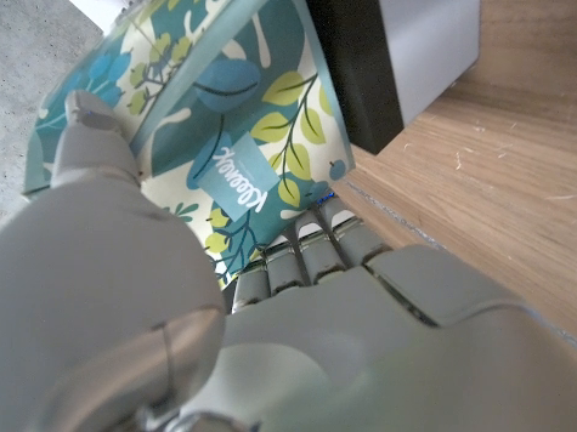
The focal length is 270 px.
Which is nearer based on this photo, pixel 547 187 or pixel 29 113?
pixel 547 187

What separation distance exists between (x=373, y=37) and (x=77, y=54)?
2.968 feet

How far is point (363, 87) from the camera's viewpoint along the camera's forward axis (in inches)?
5.12

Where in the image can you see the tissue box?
[215,107]

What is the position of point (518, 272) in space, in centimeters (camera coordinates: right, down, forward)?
(22.0, 5.0, 26.6)

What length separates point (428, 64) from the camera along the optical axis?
0.476 feet

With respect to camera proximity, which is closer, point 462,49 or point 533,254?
point 462,49

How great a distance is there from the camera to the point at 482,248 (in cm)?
28.8

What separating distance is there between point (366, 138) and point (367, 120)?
0.039 ft

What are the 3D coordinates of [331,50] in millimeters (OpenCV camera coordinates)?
(18, -66, 119)

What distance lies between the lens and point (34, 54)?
677 mm

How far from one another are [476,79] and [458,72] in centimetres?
2.2

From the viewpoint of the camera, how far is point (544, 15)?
0.127 m

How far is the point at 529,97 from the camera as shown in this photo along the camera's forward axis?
15.4 centimetres

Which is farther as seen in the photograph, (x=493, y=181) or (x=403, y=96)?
(x=493, y=181)

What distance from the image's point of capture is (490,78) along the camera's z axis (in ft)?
0.543

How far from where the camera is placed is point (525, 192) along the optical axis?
0.648 feet

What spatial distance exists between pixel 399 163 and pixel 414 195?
4.9 centimetres
